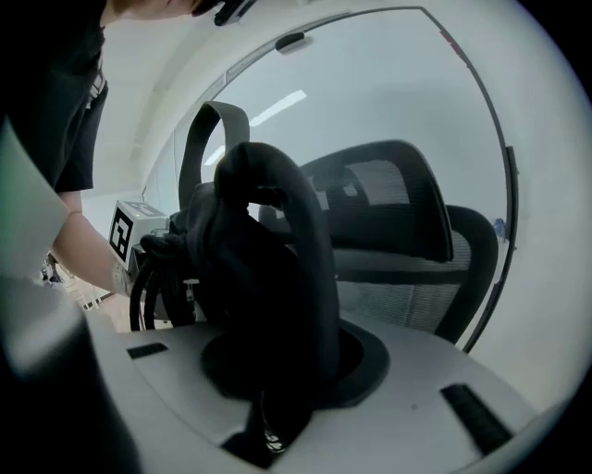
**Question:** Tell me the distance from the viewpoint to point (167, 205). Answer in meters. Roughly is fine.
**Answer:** 1.7

